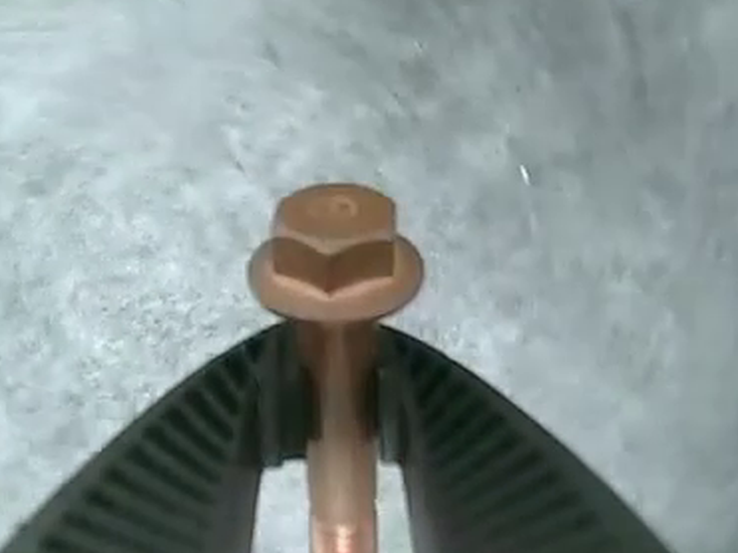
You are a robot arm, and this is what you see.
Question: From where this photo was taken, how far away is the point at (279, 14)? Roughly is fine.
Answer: about 22 cm

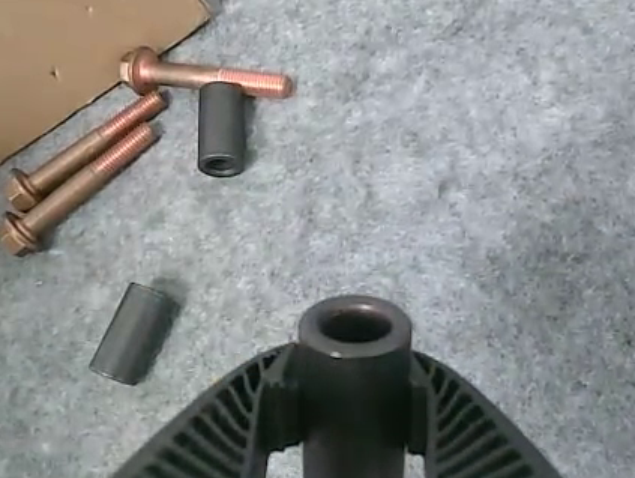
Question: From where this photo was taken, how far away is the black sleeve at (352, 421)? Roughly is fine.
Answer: about 12 cm

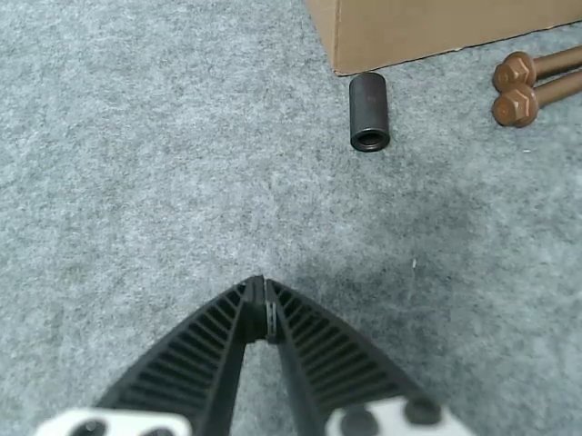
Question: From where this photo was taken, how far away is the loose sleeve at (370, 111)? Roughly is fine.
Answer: about 19 cm

